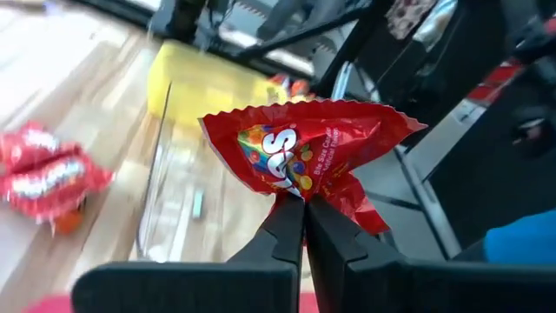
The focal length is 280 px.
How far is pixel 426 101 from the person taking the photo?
745 mm

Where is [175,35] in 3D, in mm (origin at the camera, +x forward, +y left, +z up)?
(587, 220, 260)

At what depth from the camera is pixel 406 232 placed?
6.299 ft

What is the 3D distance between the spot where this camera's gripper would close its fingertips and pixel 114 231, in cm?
28.4

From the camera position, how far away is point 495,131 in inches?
73.02

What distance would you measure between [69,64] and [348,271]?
0.541 metres

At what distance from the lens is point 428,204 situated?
218.4 cm

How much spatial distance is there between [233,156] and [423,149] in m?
2.975

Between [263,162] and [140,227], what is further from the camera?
[140,227]

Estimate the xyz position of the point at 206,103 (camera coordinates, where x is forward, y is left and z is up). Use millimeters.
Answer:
(426, 111, 85)

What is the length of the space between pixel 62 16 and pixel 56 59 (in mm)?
137

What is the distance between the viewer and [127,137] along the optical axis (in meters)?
0.396

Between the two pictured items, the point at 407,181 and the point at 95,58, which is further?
the point at 407,181

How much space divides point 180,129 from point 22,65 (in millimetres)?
232

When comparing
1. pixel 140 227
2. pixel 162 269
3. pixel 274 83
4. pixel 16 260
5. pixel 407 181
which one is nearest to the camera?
pixel 162 269

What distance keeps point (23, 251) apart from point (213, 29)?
569mm

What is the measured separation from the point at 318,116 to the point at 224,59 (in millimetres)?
591

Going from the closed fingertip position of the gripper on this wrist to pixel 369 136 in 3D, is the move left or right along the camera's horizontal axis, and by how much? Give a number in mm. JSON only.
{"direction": "right", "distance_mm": 23}

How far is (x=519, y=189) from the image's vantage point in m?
1.632

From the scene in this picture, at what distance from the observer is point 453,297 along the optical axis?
3.7 centimetres

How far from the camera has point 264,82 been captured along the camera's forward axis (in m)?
0.529

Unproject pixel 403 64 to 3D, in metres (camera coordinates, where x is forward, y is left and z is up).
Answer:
(2.938, -1.299, 0.987)

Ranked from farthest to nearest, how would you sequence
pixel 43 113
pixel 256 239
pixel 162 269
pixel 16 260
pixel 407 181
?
pixel 407 181 → pixel 43 113 → pixel 16 260 → pixel 256 239 → pixel 162 269

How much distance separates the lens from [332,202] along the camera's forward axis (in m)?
0.109

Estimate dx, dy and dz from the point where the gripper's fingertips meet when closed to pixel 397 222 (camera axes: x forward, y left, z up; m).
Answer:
(1.850, -0.812, -0.422)

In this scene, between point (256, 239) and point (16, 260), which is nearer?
point (256, 239)

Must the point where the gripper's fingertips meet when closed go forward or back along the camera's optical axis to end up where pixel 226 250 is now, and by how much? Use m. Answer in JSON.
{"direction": "forward", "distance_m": 0.241}
